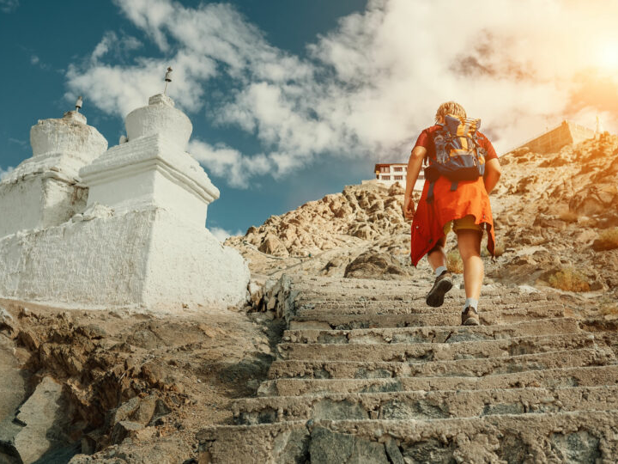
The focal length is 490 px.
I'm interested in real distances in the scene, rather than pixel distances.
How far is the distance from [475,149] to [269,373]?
2.62m

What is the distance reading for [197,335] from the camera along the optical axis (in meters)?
5.86

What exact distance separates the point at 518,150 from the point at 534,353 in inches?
1470

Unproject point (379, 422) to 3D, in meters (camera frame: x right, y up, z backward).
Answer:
(0.37, -1.00, -2.60)

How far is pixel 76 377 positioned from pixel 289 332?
2324 millimetres

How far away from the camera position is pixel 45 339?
18.5ft

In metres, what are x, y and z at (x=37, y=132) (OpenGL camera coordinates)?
(-5.29, 1.93, -9.44)

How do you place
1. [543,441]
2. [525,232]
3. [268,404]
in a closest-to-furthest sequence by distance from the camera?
[543,441] → [268,404] → [525,232]

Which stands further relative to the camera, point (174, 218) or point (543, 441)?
point (174, 218)

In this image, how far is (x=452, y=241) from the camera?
1577 centimetres

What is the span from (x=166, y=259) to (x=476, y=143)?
4.52 m

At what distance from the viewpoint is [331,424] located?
2.62 meters

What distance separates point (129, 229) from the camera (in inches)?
279

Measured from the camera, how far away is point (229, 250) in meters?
8.27

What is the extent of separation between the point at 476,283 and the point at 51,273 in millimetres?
6077

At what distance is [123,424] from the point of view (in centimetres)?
357

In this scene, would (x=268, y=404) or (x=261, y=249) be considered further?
(x=261, y=249)

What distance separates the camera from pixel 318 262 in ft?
63.7

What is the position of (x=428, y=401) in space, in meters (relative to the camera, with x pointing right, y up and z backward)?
(0.71, -1.01, -2.94)

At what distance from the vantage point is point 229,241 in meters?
26.4

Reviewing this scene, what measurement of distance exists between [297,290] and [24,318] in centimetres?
354

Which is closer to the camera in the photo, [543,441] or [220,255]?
[543,441]

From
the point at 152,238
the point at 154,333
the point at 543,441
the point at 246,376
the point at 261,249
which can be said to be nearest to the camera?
the point at 543,441
